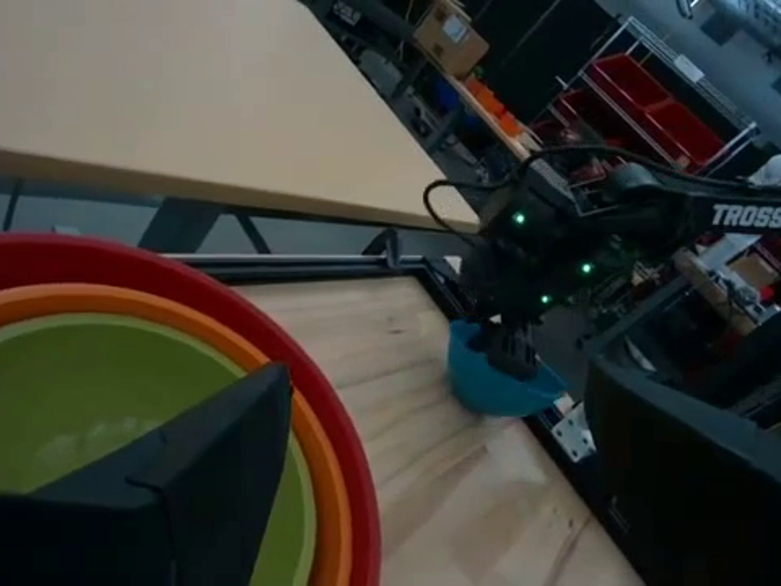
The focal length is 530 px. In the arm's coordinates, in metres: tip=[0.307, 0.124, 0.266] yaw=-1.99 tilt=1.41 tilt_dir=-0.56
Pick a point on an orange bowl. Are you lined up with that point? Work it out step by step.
Orange bowl: pixel (70, 305)
Going straight down, the gripper lands: below the picture
Error right in the picture ≈ -0.091 m
Error up in the picture ≈ 0.143 m
Picture right, in the arm's axes = (cos(yaw), sin(yaw)) = (cos(-1.99), sin(-1.99)) = (-0.407, -0.913)
Picture up, in the arm's axes = (-sin(yaw), cos(yaw)) = (0.913, -0.407)
Move = error right * picture right + error up * picture up = -0.091 * (-0.407, -0.913) + 0.143 * (0.913, -0.407) = (0.168, 0.025) m
Goal = tip + move = (0.307, 0.124) + (0.168, 0.025) = (0.475, 0.149) m
Distance to move = sqrt(0.168^2 + 0.025^2) = 0.170 m
Lined up (within 0.02 m)? 0.170 >= 0.02, so no
